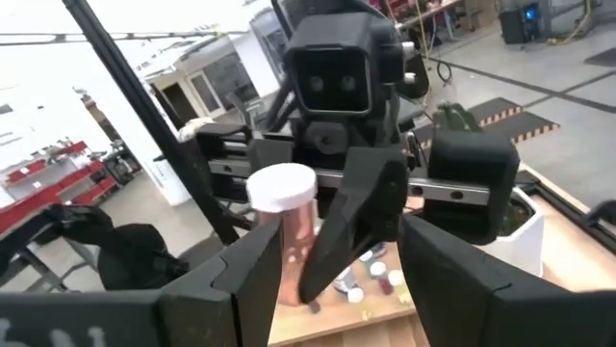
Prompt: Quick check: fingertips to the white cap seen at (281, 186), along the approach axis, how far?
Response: 0.014 meters

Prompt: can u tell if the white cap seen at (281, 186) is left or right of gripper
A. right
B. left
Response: B

